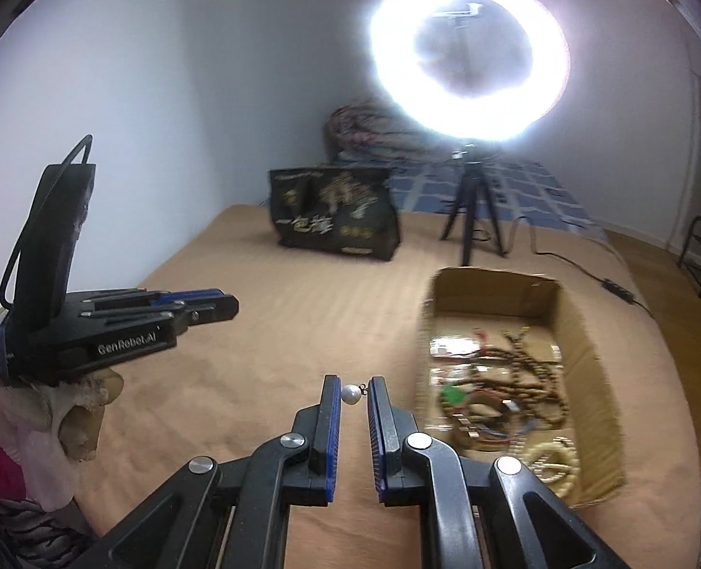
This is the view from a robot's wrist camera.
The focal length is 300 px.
**Question:** How far away from the viewer does the open cardboard box at (586, 356) sit?
(A) 1.552 meters
(B) 0.218 meters
(C) 0.420 meters
(D) 0.807 meters
**Answer:** (B) 0.218 meters

**Question:** Which lies at a shorter distance from the camera: the spot at (426, 229) or the spot at (360, 342)?
(A) the spot at (426, 229)
(B) the spot at (360, 342)
**Answer:** (B) the spot at (360, 342)

**Question:** When you look at this photo, can you tell me which of the two, the spot at (434, 216) or the spot at (292, 217), is positioned farther away from the camera that took it?
(A) the spot at (434, 216)
(B) the spot at (292, 217)
**Answer:** (A) the spot at (434, 216)

**Question:** From the camera's point of view, how much farther is the spot at (206, 164) than the spot at (216, 296)?
(A) 0.470 meters
(B) 0.307 meters
**Answer:** (A) 0.470 meters

